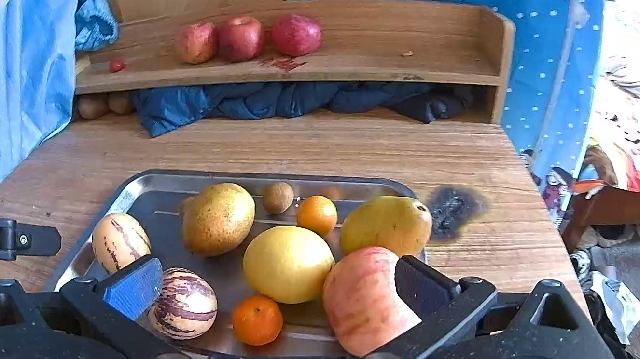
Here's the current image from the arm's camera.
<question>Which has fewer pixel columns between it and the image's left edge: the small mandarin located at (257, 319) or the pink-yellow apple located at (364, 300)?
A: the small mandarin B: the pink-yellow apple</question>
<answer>A</answer>
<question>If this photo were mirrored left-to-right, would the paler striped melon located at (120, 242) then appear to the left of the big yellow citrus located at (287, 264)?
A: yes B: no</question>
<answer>B</answer>
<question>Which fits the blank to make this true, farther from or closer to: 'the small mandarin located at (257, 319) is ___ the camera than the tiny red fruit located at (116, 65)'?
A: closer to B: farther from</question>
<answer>A</answer>
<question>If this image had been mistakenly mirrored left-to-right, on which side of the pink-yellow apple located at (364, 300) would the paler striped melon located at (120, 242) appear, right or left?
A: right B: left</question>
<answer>A</answer>
